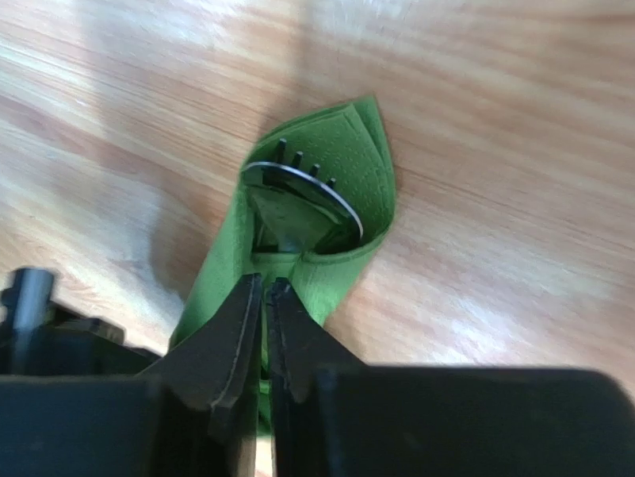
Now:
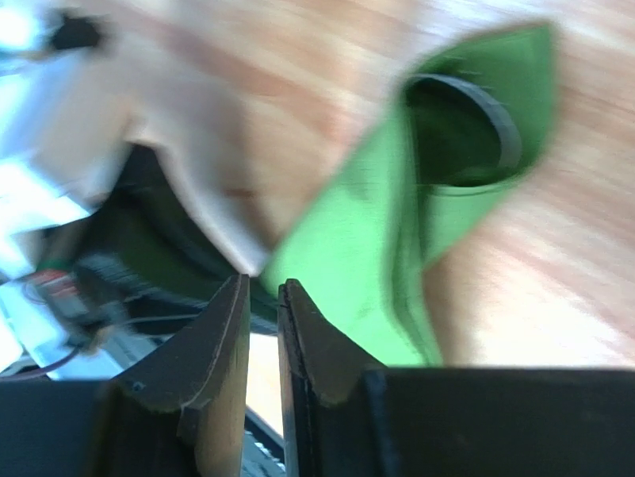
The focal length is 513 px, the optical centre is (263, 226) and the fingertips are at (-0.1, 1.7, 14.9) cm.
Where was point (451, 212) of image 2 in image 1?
[325, 277]
